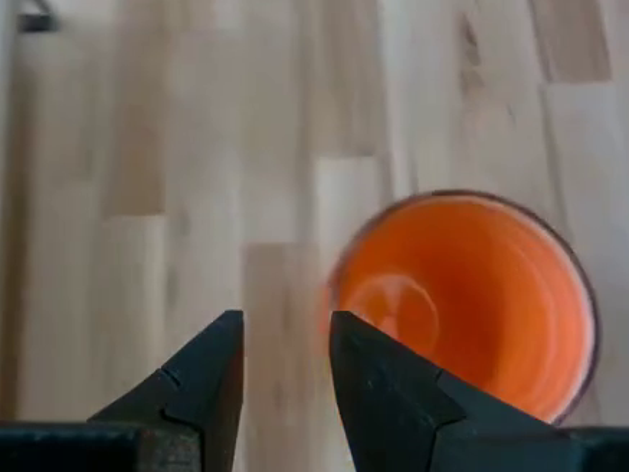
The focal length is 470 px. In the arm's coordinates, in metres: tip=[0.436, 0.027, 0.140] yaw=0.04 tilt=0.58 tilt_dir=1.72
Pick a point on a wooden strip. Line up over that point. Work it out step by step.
Wooden strip: at (569, 26)
Going straight down, the gripper lands at: (290, 347)
Error right in the image: about 0.173 m
Error up in the image: about 0.189 m
Image right, in the arm's axes = (cos(yaw), sin(yaw)) = (cos(0.04), sin(0.04)) = (0.999, 0.040)
Image up, in the arm's axes = (-sin(yaw), cos(yaw)) = (-0.040, 0.999)
Move = error right * image right + error up * image up = 0.173 * (0.999, 0.040) + 0.189 * (-0.040, 0.999) = (0.165, 0.196) m
New position = tip + move = (0.436, 0.027) + (0.165, 0.196) = (0.601, 0.223) m
Length of the move = sqrt(0.165^2 + 0.196^2) = 0.256 m
Lined up already (within 0.02 m)? 0.256 >= 0.02, so no
